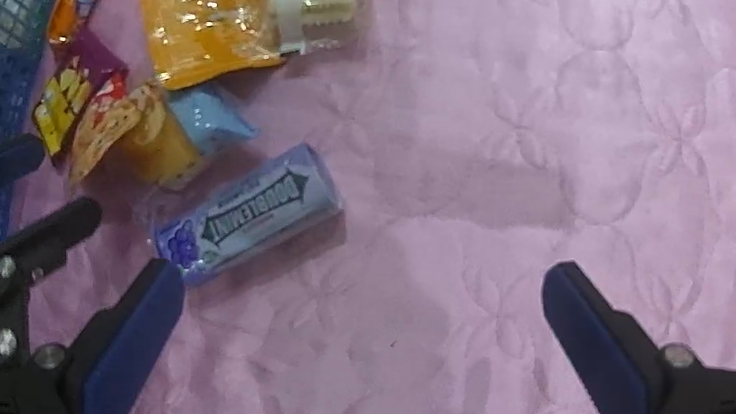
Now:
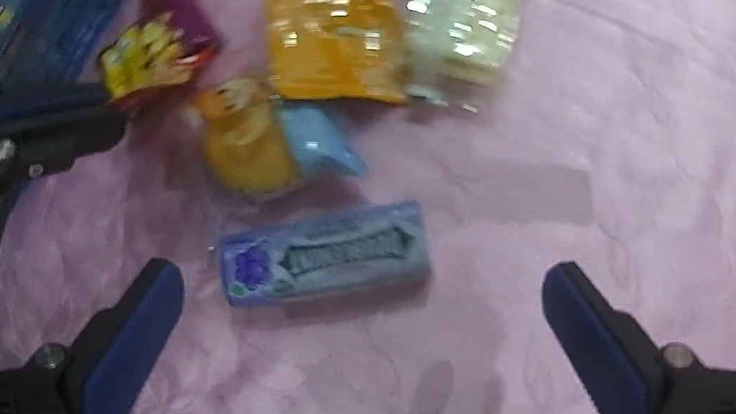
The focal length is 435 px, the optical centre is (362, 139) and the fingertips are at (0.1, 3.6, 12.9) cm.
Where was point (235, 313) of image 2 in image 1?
[190, 295]
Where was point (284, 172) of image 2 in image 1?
[186, 155]
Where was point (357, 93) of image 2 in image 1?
[237, 66]
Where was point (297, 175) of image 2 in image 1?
[198, 154]
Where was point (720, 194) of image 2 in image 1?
[628, 54]
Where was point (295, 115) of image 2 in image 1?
[183, 102]
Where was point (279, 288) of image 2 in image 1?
[208, 259]
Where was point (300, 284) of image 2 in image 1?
[224, 250]
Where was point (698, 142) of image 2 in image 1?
[589, 11]
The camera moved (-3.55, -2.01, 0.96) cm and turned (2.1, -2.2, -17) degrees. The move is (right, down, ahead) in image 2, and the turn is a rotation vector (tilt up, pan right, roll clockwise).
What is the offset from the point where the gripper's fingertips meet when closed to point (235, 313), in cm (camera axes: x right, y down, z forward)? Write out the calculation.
In image 1: (190, 295)
Lens distortion: too large to triangulate
Depth by eye ≈ 16.5 cm
Right of the camera ≈ -5.3 cm
Down from the camera ≈ 7.2 cm
Offset = (right, down, depth) − fingertips = (-5.3, 7.2, 16.5) − (0.1, 3.6, 12.9) = (-5.4, 3.6, 3.6) cm
Would the fingertips close on that exact spot? no
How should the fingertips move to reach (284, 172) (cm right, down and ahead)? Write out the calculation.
In image 1: (186, 155)
Lens distortion: too large to triangulate
Depth by eye ≈ 16.0 cm
Right of the camera = (x − centre x) × depth / focal length = (284 − 362) × 16.0 / 435 = -2.9 cm
Down from the camera = (y − centre y) × depth / focal length = (172 − 139) × 16.0 / 435 = 1.2 cm
Offset = (right, down, depth) − fingertips = (-2.9, 1.2, 16.0) − (0.1, 3.6, 12.9) = (-3.0, -2.4, 3.1) cm
Would the fingertips close on that exact spot? no
